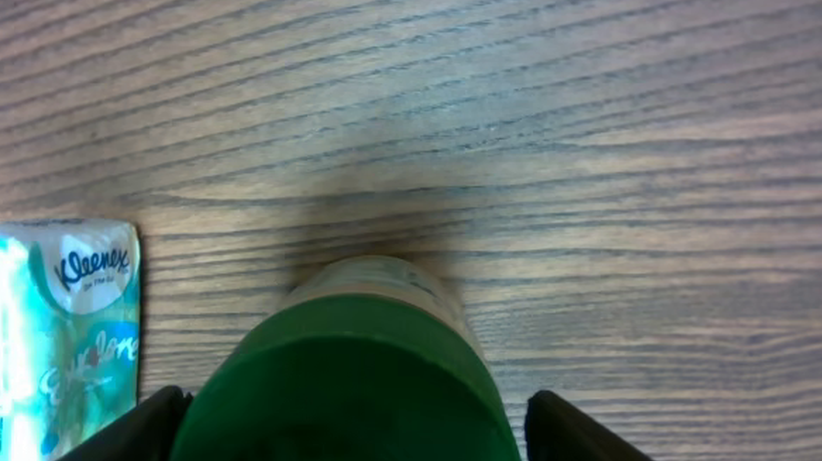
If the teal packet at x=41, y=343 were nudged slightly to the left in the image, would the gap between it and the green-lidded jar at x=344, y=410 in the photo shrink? no
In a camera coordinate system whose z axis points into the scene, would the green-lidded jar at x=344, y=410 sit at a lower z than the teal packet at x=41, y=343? yes
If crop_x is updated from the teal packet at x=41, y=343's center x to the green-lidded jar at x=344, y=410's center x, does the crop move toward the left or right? right
